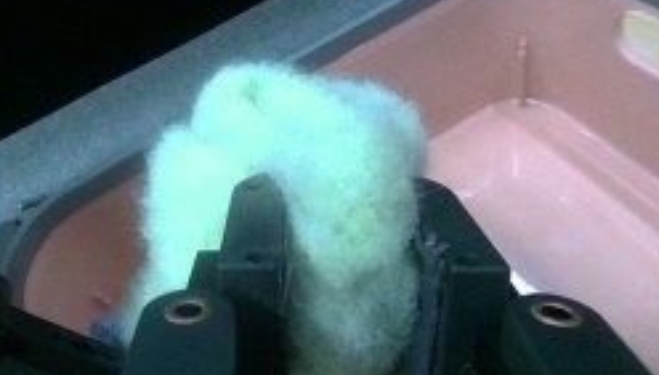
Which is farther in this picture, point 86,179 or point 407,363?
point 86,179

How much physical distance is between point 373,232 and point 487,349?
0.022 meters

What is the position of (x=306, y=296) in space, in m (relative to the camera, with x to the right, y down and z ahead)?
(-0.004, 0.016, 0.085)

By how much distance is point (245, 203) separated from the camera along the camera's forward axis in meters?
0.083

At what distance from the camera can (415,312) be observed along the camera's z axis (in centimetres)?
8.6

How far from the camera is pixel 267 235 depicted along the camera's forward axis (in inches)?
2.98

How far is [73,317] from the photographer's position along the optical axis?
0.233 m

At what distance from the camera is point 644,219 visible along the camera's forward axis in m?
0.259

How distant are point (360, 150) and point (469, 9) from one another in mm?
202

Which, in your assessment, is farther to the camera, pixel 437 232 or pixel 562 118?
pixel 562 118

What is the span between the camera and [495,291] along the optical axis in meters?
0.077

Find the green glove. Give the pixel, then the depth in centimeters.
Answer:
[317, 168], 8.7 centimeters

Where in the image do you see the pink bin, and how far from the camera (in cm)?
(649, 208), 26.2 cm

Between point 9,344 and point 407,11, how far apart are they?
209 millimetres

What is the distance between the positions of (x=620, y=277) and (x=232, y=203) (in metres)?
0.213

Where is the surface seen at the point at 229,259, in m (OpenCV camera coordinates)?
(-0.012, 0.009, 0.070)

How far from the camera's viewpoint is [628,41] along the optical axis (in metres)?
0.250

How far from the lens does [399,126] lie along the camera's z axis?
95mm
